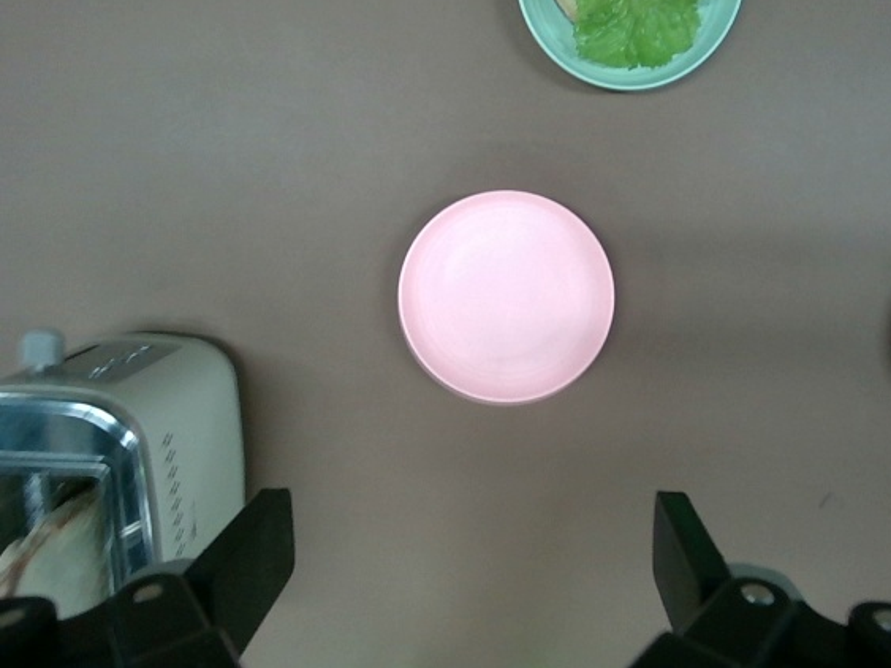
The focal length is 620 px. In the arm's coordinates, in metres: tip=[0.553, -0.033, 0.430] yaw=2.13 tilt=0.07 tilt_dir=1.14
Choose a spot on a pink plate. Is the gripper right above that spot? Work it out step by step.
Pink plate: at (504, 293)
Going straight down, the gripper lands at: (484, 299)
Gap right in the picture ≈ 0.019 m
Gap up in the picture ≈ 0.004 m
Picture right, in the arm's axes = (cos(yaw), sin(yaw)) = (cos(2.13), sin(2.13)) = (-0.531, 0.848)
Picture up, in the arm's axes = (-sin(yaw), cos(yaw)) = (-0.848, -0.531)
Move = gap right * picture right + gap up * picture up = 0.019 * (-0.531, 0.848) + 0.004 * (-0.848, -0.531) = (-0.013, 0.014) m
Target = tip + move = (0.553, -0.033) + (-0.013, 0.014) = (0.540, -0.019) m
Length of the move = sqrt((-0.013)^2 + 0.014^2) = 0.019 m
Lined up (within 0.02 m)? 0.019 < 0.02, so yes
